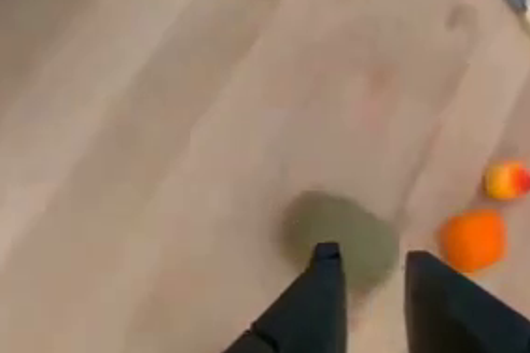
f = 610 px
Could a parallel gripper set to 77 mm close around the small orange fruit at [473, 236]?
Yes

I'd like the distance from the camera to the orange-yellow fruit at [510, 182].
Its depth is about 414 mm.

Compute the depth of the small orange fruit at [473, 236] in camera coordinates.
It's about 392 mm away.

